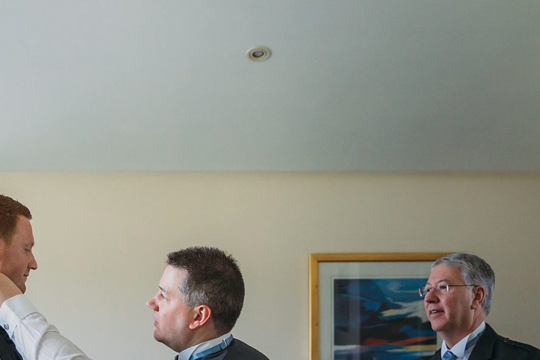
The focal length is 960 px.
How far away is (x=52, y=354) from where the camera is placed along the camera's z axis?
2.15m

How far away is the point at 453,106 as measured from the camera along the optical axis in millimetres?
5367

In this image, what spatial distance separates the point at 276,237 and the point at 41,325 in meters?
3.87

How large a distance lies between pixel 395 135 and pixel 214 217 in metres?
1.23

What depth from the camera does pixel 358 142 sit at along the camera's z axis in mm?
5682

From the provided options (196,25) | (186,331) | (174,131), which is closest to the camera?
(186,331)

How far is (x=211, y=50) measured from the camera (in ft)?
15.7

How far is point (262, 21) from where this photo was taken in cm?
460

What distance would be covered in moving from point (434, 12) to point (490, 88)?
0.77 m

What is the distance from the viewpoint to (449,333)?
11.8 ft

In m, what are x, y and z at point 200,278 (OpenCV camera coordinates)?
(-0.17, 0.24, 2.38)

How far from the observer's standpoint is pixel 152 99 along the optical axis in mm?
5169

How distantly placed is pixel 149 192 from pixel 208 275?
11.9ft

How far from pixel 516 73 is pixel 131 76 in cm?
201

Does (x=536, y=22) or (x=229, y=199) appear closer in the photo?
(x=536, y=22)

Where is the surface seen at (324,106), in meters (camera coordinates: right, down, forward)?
(0.30, -0.40, 5.31)

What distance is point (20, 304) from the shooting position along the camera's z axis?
7.38 ft

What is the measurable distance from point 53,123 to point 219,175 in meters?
1.17

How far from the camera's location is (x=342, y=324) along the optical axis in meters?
6.01

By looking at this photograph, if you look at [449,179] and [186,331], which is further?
[449,179]

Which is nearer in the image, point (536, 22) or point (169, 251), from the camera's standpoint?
point (536, 22)

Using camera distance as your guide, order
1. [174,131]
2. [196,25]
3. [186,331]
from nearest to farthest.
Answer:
[186,331]
[196,25]
[174,131]

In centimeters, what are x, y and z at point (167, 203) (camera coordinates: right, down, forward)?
(-64, 15, 597)
